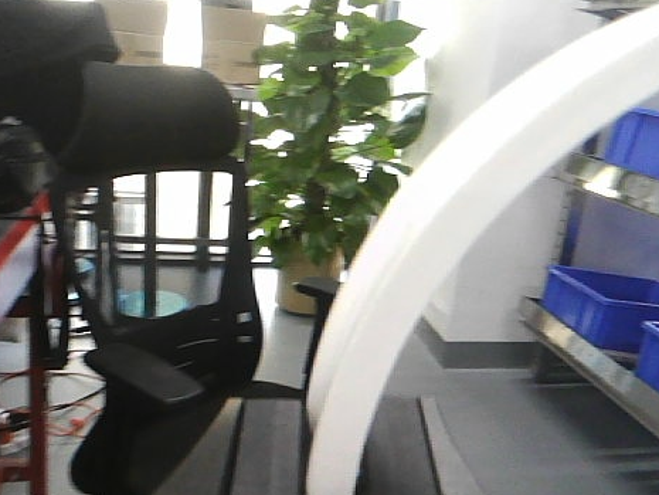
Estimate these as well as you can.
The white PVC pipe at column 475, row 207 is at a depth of 0.08 metres.
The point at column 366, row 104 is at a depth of 2.53 metres.
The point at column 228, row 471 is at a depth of 0.09 metres.
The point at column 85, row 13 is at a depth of 1.64 metres.
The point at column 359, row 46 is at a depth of 2.66 metres.
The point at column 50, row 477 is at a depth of 1.79 metres.
